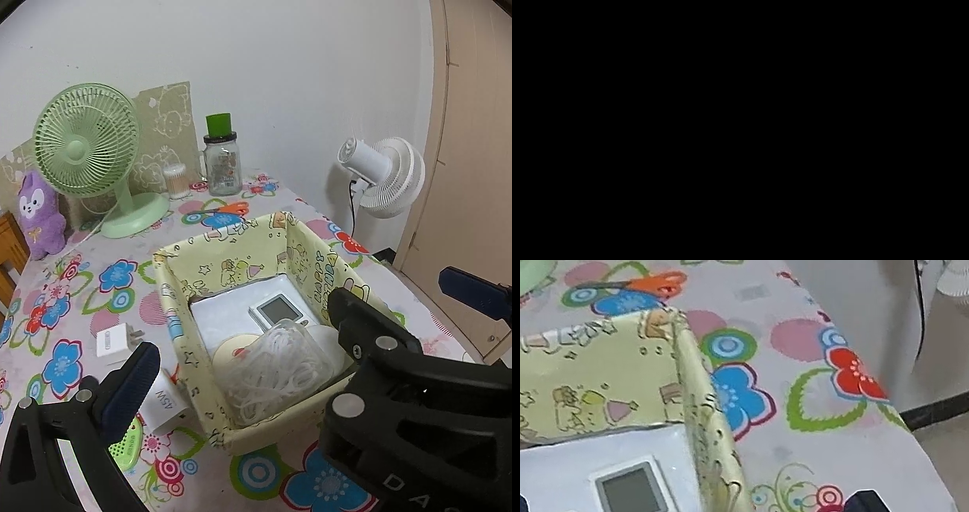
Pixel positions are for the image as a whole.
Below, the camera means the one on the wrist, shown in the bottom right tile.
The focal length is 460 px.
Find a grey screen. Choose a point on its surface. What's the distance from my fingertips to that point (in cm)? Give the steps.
Where the fingertips would meet: at (688, 500), depth ~ 12.9 cm
Grey screen: at (632, 493), depth ~ 25.5 cm
Ahead = object depth - fingertip depth = 25.5 - 12.9 = 12.6 cm
Right of the fingertips ~ -3.1 cm
Down from the fingertips ~ 3.2 cm
Distance = sqrt(ahead**2 + right**2 + down**2) = sqrt(12.6**2 + (-3.1)**2 + 3.2**2) = 13.4 cm
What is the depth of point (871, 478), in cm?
27.5
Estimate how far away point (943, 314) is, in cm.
93.3
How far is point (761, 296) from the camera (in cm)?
45.2
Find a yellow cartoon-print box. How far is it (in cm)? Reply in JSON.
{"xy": [584, 374], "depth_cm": 28.1}
